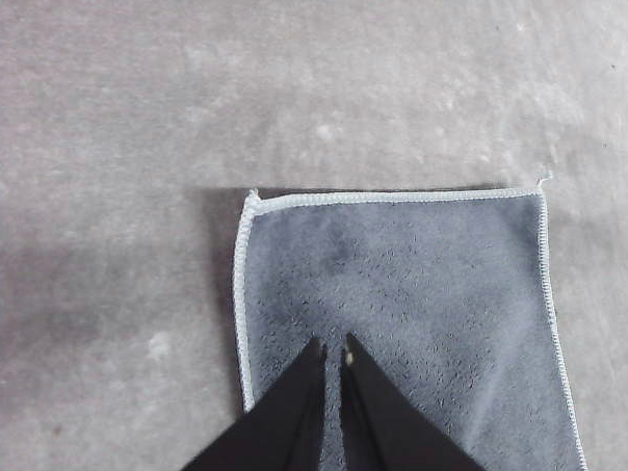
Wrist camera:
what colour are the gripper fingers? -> they're black.
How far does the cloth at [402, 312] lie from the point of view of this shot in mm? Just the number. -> 269
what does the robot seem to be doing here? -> handling or folding a cloth
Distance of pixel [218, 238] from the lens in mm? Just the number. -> 220
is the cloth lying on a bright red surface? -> no, the surface is greyish
